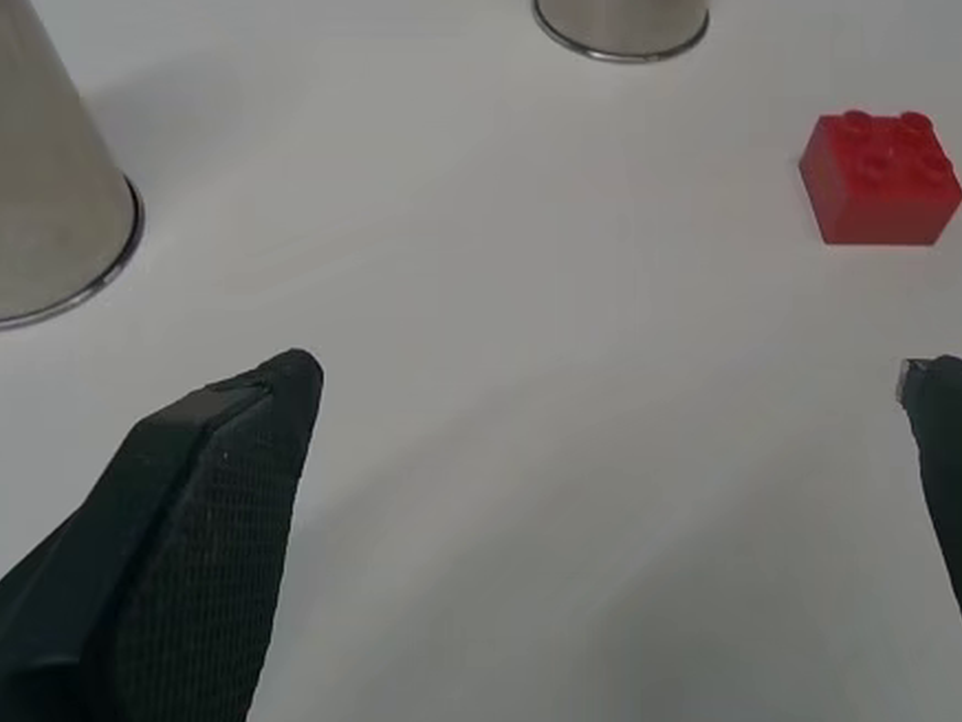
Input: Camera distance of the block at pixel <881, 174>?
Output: roughly 0.217 m
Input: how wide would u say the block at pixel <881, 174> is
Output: roughly 0.039 m
